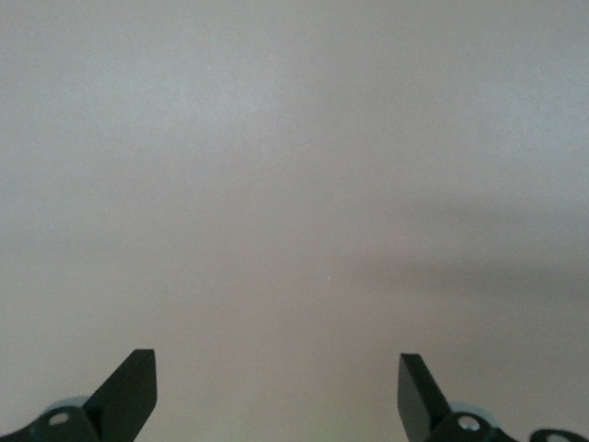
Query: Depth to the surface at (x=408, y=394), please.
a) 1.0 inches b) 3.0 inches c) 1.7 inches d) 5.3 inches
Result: d) 5.3 inches
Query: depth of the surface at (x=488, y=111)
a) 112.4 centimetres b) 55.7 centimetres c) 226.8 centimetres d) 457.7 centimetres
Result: b) 55.7 centimetres
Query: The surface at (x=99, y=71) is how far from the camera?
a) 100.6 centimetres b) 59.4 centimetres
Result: b) 59.4 centimetres
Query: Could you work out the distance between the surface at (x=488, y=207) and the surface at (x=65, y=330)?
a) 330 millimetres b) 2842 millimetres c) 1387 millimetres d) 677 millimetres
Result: d) 677 millimetres
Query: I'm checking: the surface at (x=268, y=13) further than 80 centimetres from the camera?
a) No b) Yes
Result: a) No
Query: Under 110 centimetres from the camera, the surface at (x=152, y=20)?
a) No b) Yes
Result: b) Yes
